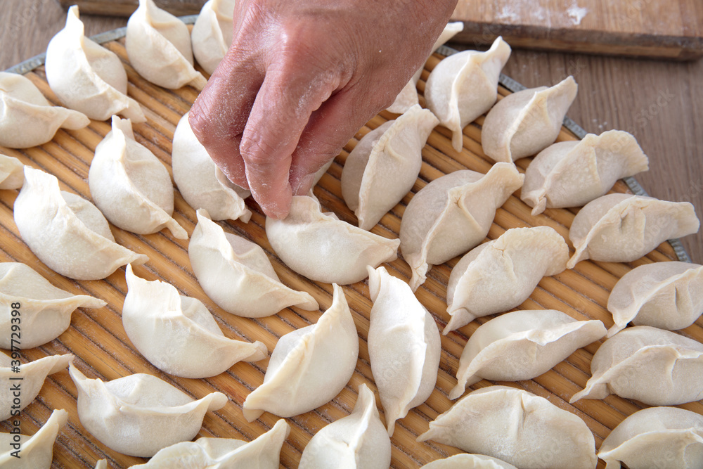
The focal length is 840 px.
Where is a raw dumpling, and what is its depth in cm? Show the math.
Pixel: (401, 346)
Opposite edges: (382, 267), (392, 434)
Apparent span = √((392 − 382)² + (434 − 267)²) = 167 px
True span ≈ 7.5 cm
Distance from the camera = focal length × true span / apparent span = 840 × 7.5 / 167 = 37.7 cm
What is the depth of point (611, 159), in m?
0.425
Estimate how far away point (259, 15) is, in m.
0.331
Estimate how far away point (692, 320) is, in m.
0.398
